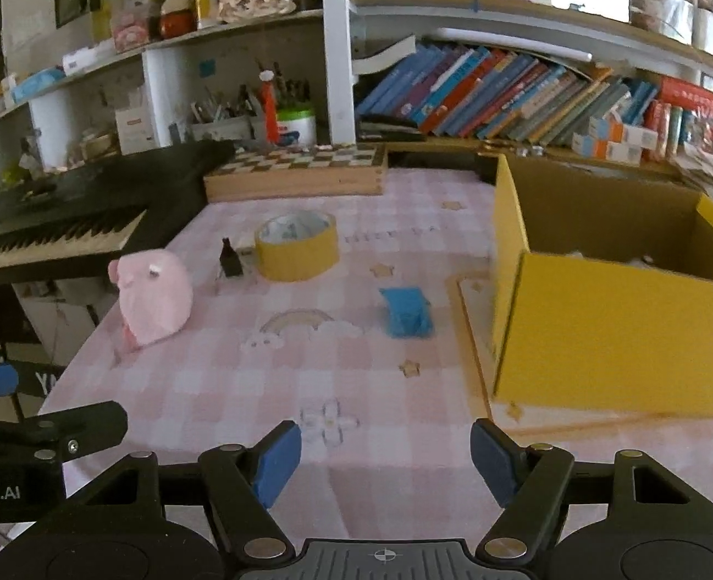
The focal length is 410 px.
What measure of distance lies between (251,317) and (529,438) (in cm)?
26.0

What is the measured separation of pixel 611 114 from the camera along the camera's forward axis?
0.69 meters

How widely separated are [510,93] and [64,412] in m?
0.84

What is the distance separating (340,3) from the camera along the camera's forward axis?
576 millimetres

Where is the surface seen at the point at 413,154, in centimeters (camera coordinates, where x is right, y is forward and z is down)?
(10.4, 74.9, -25.9)

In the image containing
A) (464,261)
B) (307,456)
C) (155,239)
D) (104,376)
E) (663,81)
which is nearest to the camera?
(307,456)

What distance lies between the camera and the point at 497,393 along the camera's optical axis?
0.874 ft

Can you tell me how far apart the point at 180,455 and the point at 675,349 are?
341 millimetres

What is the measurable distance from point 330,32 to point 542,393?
2.125ft

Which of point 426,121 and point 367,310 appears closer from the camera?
point 367,310

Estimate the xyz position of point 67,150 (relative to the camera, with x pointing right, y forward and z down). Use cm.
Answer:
(-82.7, 91.3, -41.7)

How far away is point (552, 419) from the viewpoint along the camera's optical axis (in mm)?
252

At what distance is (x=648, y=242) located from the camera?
0.37 meters

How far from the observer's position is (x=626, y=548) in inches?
1.73

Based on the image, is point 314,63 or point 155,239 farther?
point 314,63

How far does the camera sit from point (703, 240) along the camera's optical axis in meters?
0.32

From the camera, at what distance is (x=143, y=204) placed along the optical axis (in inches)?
24.00

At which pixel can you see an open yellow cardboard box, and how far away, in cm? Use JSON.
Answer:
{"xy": [633, 329], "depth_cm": 20.8}
